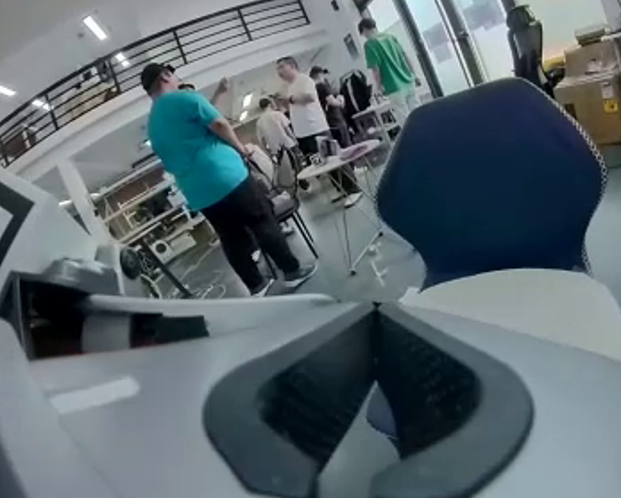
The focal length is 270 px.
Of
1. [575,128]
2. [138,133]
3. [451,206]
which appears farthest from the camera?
[138,133]

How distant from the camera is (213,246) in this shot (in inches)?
151.96

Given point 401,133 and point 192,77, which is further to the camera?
point 192,77

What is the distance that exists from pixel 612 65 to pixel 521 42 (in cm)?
70.7

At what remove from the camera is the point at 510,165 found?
1.230ft

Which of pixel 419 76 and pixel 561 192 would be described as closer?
pixel 561 192

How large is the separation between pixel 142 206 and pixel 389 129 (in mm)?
4373

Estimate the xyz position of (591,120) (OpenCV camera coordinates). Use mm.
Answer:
(1831, -740, 1036)

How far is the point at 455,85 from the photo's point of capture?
9.025ft

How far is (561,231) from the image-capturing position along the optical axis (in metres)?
0.365

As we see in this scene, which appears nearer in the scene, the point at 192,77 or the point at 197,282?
the point at 197,282

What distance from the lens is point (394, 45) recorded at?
2139 mm

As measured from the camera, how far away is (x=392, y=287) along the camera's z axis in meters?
1.329

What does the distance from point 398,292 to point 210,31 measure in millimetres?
5242

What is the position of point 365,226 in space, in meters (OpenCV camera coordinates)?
(0.414, -0.161, 2.029)

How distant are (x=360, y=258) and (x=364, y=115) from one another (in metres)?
2.611

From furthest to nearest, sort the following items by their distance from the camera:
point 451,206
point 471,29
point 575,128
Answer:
point 471,29 → point 451,206 → point 575,128

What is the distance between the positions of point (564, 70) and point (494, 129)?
2230 millimetres

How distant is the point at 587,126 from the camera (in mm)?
1082

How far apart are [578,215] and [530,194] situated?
0.099 m

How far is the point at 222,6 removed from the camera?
3685 mm

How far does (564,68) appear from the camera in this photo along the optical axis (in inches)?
48.85

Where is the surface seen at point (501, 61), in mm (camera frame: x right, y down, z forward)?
(2053, -1986, 1989)
